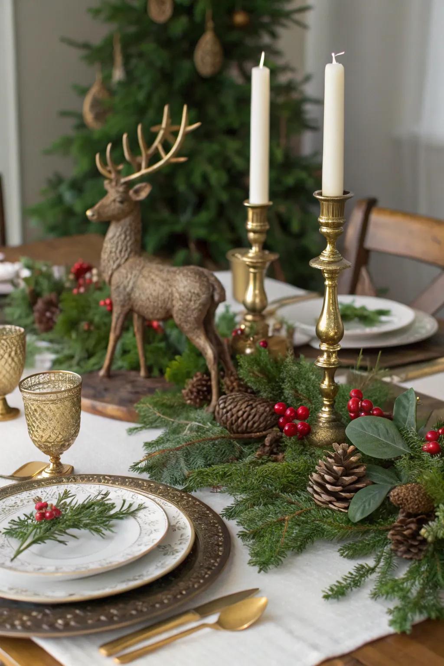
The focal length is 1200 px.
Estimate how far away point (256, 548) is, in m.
1.228
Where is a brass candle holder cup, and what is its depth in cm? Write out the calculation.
Pixel: (329, 318)
Opposite edges: (328, 444), (331, 196)
Size in pixels = √((331 − 328)² + (444 − 196)²) = 248 px
True size ≈ 28.2 cm
Distance from the camera = focal length × true size ÷ size in pixels = 1200 × 28.2 ÷ 248 = 136.5 cm
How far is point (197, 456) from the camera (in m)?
1.393
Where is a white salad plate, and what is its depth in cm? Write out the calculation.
Pixel: (350, 328)
Opposite edges: (279, 312), (413, 316)
Size in pixels = √((413 − 279)² + (316 − 312)²) = 134 px
True size ≈ 21.4 cm
Distance from the camera = focal length × true size ÷ size in pixels = 1200 × 21.4 ÷ 134 = 191.6 cm
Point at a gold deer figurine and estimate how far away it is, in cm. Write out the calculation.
Pixel: (148, 275)
Opposite edges: (124, 136), (209, 408)
Size in pixels = √((209 − 124)² + (408 − 136)²) = 285 px
True size ≈ 39.4 cm
Distance from the camera = focal length × true size ÷ size in pixels = 1200 × 39.4 ÷ 285 = 165.9 cm
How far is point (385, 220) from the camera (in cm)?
232.2
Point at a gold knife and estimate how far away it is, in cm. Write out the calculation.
Pixel: (174, 622)
Opposite edges: (100, 651), (258, 589)
Size in pixels = √((258 − 100)² + (651 − 589)²) = 170 px
True size ≈ 16.1 cm
Distance from the camera = focal length × true size ÷ size in pixels = 1200 × 16.1 ÷ 170 = 113.6 cm
